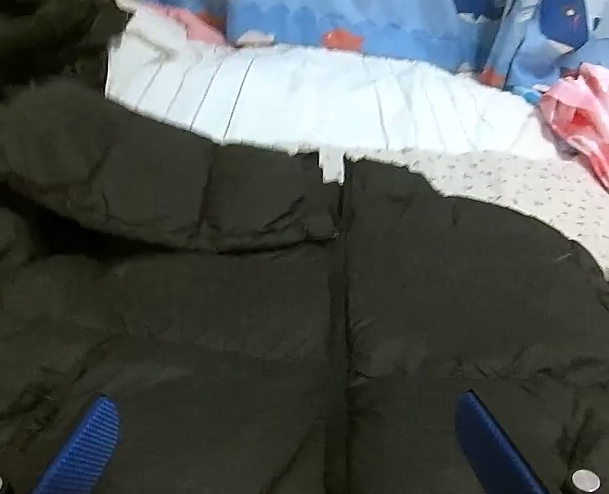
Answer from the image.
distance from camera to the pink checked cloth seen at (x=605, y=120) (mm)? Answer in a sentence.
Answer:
The distance from the camera to the pink checked cloth seen at (x=605, y=120) comes out to 666 millimeters.
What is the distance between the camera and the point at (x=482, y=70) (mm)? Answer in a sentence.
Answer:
The point at (x=482, y=70) has a depth from the camera of 950 millimeters.
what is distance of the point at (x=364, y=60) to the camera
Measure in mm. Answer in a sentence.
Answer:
The point at (x=364, y=60) lies at roughly 856 millimeters from the camera.
